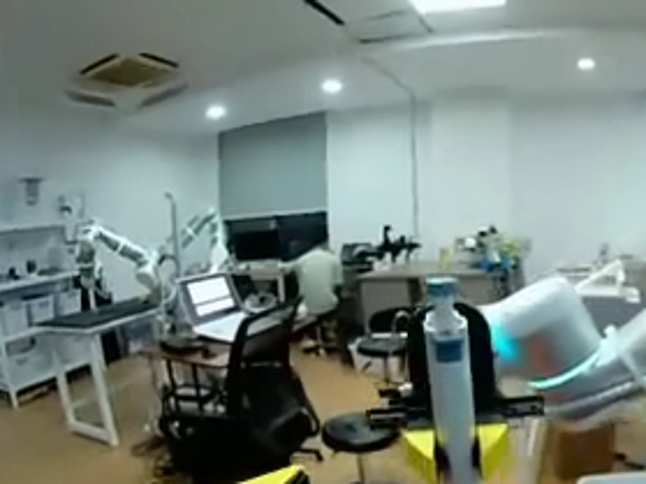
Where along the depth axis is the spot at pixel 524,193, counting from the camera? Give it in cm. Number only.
463
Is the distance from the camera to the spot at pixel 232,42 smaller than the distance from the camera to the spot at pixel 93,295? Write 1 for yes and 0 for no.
1
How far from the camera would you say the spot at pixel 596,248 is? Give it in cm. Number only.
435
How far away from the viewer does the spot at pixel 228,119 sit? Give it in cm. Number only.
562
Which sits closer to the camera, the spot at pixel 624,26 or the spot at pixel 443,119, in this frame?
spot at pixel 624,26
